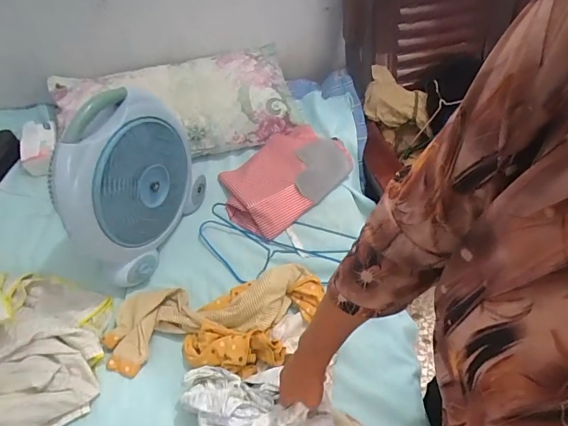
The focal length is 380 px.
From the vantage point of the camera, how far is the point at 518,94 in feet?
0.717

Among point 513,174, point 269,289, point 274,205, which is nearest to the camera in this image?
point 513,174

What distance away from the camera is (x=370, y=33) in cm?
126.8

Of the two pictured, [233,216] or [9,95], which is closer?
[233,216]

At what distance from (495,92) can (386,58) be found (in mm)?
1178

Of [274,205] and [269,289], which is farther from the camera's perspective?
[274,205]

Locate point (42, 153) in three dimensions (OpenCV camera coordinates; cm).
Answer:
(-62.9, -15.6, 102.5)

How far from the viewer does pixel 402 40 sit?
4.144 feet

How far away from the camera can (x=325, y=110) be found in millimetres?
1216

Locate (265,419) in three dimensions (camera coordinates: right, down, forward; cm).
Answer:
(-2.9, 33.0, 60.6)

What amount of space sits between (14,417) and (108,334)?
0.189 m

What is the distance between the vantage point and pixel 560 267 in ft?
0.655

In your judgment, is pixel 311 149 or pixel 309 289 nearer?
pixel 309 289

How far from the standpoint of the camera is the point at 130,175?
0.751 meters

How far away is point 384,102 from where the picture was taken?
1.207 metres

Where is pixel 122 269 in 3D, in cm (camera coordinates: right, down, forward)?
(-34.6, 12.1, 83.2)

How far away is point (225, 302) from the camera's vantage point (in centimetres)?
81.9

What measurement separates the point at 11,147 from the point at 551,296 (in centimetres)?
131.8

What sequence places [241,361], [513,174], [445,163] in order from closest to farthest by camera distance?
[513,174], [445,163], [241,361]

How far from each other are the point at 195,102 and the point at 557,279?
100.0cm

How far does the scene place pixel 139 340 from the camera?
30.50 inches

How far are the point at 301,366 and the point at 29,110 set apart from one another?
44.83 inches

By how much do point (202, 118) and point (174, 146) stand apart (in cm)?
19.8
